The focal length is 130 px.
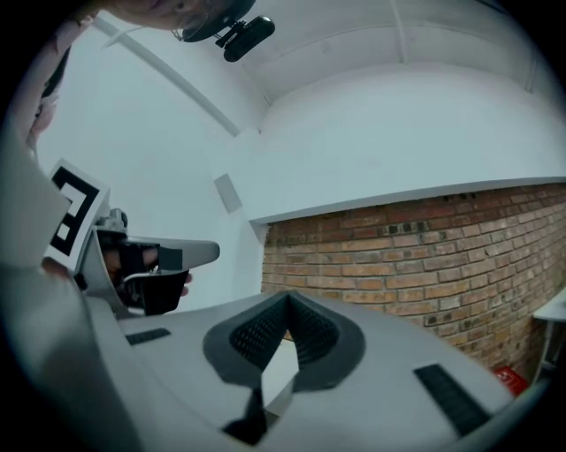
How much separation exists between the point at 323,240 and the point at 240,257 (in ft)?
1.51

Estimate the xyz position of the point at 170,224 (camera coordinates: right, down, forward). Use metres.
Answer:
(-0.574, 0.002, 0.533)

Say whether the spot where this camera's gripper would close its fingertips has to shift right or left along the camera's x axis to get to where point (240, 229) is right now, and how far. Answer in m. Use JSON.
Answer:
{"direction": "left", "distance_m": 0.258}

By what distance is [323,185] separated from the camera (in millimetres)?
613

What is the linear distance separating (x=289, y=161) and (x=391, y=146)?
0.57 m

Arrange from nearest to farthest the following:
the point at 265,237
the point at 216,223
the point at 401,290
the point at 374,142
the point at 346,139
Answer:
the point at 401,290 < the point at 374,142 < the point at 346,139 < the point at 216,223 < the point at 265,237

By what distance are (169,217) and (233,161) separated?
1.636 ft

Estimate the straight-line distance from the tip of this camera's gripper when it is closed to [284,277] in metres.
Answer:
0.66

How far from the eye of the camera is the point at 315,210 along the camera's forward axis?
0.64 meters

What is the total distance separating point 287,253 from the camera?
75.9cm

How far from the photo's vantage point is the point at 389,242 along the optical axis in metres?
0.52

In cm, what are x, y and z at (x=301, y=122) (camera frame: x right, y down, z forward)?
(11.0, -80.4, 89.7)

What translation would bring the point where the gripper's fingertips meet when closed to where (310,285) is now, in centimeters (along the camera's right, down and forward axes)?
(12.6, 25.5, 52.2)

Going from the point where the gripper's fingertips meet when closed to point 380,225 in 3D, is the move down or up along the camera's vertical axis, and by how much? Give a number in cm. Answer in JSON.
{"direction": "up", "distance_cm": 4.7}

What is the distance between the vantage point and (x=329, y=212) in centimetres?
65.4

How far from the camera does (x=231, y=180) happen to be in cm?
73.2

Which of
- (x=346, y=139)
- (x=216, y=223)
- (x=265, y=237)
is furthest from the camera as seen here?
(x=265, y=237)

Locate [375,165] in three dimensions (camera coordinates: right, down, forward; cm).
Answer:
(39.8, -26.5, 50.8)

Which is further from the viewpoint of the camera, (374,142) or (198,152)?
(198,152)

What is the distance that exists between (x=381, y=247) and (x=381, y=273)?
115 mm

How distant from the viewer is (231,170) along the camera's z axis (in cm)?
74.3

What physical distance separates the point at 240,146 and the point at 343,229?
34.71 inches

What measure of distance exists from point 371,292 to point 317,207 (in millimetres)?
454

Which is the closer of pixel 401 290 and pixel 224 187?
pixel 401 290

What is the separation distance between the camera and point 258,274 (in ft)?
2.58

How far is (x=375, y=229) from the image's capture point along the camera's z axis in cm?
57.1

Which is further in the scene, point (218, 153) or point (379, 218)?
point (218, 153)
